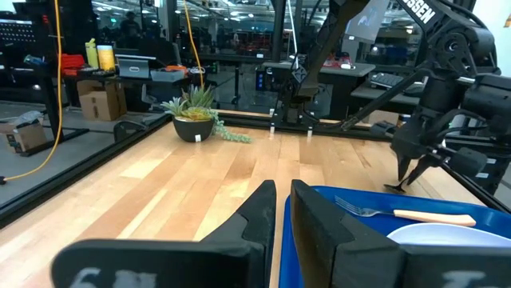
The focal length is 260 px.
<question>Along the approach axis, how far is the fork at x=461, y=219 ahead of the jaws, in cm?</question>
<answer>23.5cm</answer>
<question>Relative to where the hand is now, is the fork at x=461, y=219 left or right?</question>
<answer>Right</answer>
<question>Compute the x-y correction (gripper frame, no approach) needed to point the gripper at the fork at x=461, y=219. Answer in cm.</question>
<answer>Right: 30.2cm; down: 18.4cm</answer>
